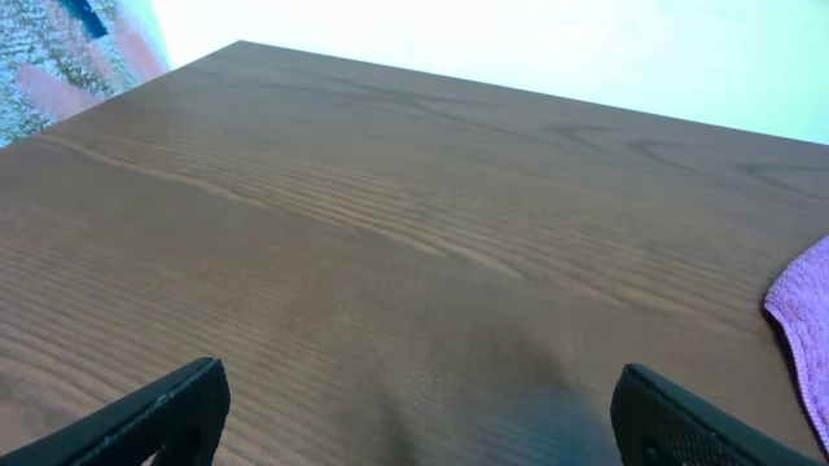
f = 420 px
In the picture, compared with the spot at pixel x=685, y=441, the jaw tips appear higher.
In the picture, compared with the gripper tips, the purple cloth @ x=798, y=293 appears higher.
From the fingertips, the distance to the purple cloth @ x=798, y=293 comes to 35.1 centimeters.
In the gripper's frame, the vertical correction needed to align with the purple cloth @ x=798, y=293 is 10.2 centimeters down.
